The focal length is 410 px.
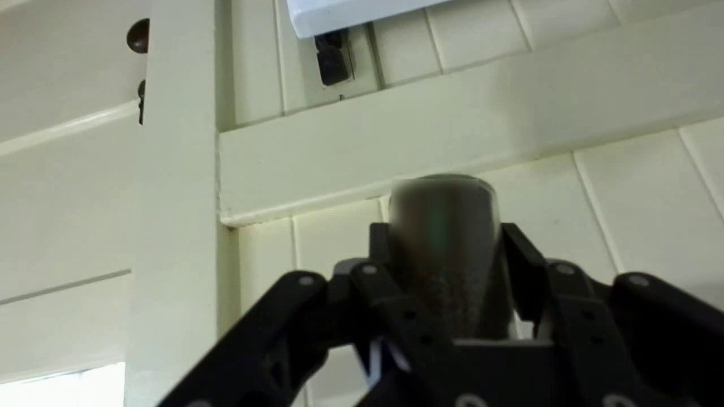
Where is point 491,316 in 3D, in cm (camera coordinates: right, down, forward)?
(3.9, 3.5, 13.0)

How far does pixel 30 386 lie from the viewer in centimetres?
50.6

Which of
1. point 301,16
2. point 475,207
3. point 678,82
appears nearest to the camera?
point 475,207

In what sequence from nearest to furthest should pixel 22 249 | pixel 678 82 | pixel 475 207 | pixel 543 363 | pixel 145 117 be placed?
pixel 543 363 < pixel 475 207 < pixel 678 82 < pixel 145 117 < pixel 22 249

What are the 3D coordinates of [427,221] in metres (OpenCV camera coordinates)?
(0.021, 0.005, 0.141)

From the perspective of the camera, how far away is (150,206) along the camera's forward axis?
16.13 inches

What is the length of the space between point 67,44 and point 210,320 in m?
0.653

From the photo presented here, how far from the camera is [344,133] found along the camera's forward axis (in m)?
0.390

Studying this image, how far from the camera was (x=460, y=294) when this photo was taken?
130 mm

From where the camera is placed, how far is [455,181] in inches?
5.88

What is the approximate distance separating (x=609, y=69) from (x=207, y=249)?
0.384 metres

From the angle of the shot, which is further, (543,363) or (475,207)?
(475,207)

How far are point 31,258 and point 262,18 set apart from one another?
478 mm

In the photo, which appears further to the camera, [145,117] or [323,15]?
[145,117]

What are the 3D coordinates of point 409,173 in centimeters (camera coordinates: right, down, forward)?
(3.7, -2.8, 35.9)

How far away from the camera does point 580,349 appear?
0.085m

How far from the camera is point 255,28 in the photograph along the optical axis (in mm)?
477

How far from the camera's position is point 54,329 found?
0.537 meters

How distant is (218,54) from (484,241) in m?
0.419

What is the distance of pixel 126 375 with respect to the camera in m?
0.348

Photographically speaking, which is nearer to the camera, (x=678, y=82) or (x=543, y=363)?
(x=543, y=363)

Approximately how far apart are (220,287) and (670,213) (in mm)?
365

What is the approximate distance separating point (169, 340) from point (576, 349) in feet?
1.137
